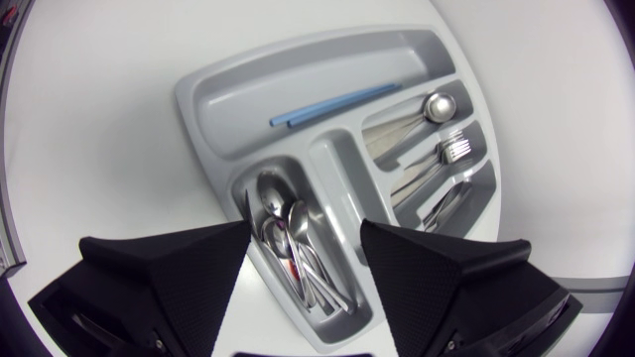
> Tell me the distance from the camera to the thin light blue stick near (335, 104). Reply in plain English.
In this image, the depth of the thin light blue stick near (335, 104) is roughly 23.1 cm.
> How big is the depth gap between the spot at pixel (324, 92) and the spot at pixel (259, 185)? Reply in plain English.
The depth offset of the spot at pixel (324, 92) relative to the spot at pixel (259, 185) is 4.6 cm.
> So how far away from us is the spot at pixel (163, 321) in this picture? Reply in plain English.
From the viewpoint of this photo, the spot at pixel (163, 321) is 4.2 cm away.
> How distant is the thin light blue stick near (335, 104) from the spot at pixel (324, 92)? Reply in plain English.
Measured point to point, the spot at pixel (324, 92) and the thin light blue stick near (335, 104) are 1.8 cm apart.
